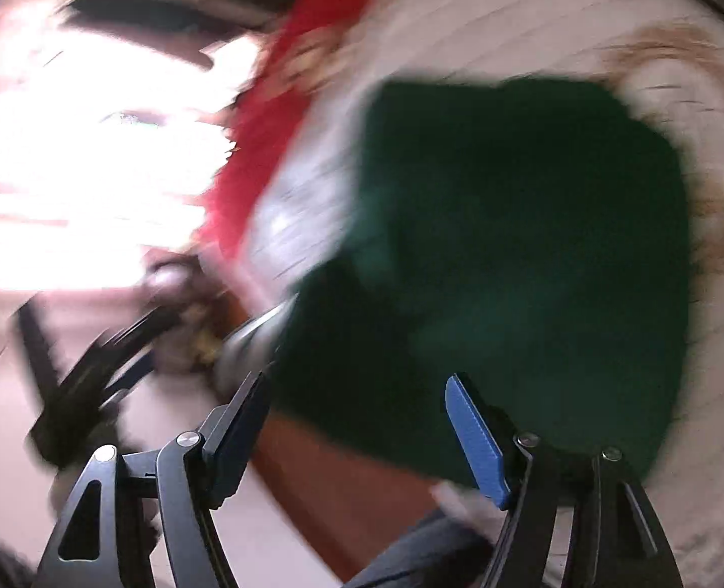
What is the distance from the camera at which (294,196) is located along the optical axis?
18.94 inches

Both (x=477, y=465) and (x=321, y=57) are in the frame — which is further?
(x=321, y=57)

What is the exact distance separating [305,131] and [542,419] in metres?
0.514

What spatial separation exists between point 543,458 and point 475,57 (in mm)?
405

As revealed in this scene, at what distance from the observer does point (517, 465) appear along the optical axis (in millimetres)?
69

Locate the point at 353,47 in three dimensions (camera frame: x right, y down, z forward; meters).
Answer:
(-0.015, -0.407, 0.389)

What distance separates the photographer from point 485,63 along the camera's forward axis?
0.269 metres

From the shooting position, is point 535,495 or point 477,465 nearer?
point 535,495

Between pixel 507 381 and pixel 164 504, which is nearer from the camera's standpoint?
pixel 164 504

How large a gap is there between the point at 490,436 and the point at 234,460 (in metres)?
0.077

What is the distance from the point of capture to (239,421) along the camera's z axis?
0.086 metres

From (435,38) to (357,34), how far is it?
15.2 cm

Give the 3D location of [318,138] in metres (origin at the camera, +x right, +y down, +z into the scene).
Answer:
(-0.070, -0.248, 0.443)

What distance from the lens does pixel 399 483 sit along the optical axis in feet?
3.511

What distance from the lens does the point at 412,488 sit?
1.035 m

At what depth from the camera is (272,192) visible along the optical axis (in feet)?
1.702

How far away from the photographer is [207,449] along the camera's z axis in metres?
0.071
